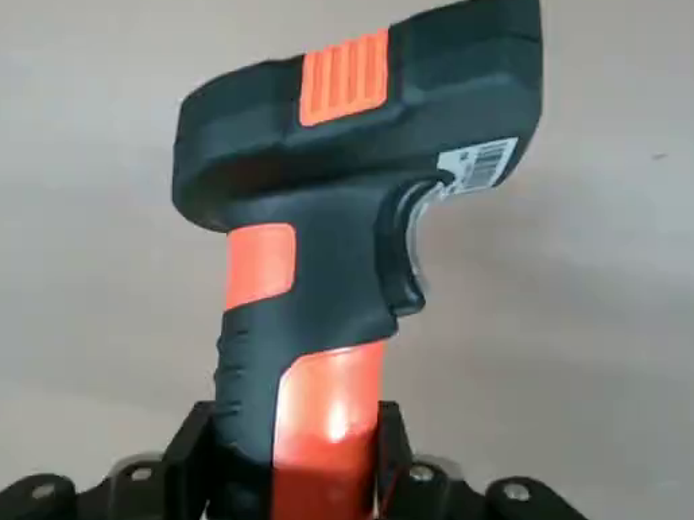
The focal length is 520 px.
### How much extra distance from the camera does the spot at pixel (35, 354) have compared with the spot at pixel (301, 205)? Reply in plain English.
Estimated 26.0cm.

### Please give distance of the spot at pixel (434, 325) from the spot at pixel (379, 198). Reply in plain English.
Straight line: 25.2cm.

### Between the spot at pixel (516, 345) and the spot at pixel (379, 198), which is nearer the lens? Reply in plain English.
It looks like the spot at pixel (379, 198) is nearer.

### If I'm looking through this camera, how far away is the spot at pixel (62, 89)? Reply in plain English.
36.5cm, roughly.

### How far would I have to move to get from the spot at pixel (62, 89) to the spot at pixel (516, 345) in a straight line? Reply in plain English.
Approximately 36.7cm.

### Work out how far the spot at pixel (434, 325) is from the camera's viewpoint. Reply in plain English.
Around 35.9cm.

